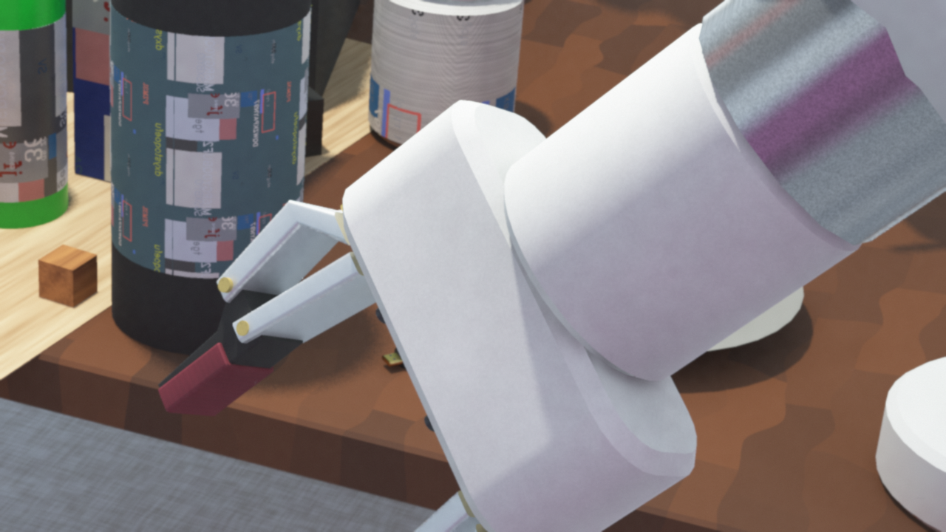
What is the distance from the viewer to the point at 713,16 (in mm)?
517

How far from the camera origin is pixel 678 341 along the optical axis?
0.53 m

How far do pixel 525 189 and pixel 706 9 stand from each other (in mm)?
918

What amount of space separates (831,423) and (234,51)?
31.4 centimetres

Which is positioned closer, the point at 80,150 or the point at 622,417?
the point at 622,417

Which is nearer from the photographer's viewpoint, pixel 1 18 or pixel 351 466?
pixel 351 466

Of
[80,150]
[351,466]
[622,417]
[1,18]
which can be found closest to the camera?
[622,417]

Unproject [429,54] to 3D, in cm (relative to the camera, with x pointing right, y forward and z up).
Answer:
(-2.4, 113.3, 11.6)

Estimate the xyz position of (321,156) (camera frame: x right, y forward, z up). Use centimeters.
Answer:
(-8.4, 115.4, 6.1)

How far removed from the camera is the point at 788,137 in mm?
490

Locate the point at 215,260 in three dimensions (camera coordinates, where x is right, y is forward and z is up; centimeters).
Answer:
(-11.5, 92.5, 0.2)

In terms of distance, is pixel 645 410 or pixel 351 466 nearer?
pixel 645 410

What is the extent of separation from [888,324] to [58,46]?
0.43m

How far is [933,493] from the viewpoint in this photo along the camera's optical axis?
0.85 m

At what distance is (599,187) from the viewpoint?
20.20 inches

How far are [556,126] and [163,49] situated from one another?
1.252 feet

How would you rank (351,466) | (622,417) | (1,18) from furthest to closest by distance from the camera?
(1,18) → (351,466) → (622,417)

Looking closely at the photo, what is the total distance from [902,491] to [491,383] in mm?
384

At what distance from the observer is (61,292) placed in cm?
97.8

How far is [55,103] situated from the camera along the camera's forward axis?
103.1 centimetres

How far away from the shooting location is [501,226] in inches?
21.27

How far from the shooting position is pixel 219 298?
0.94 m

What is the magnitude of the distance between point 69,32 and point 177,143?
319mm
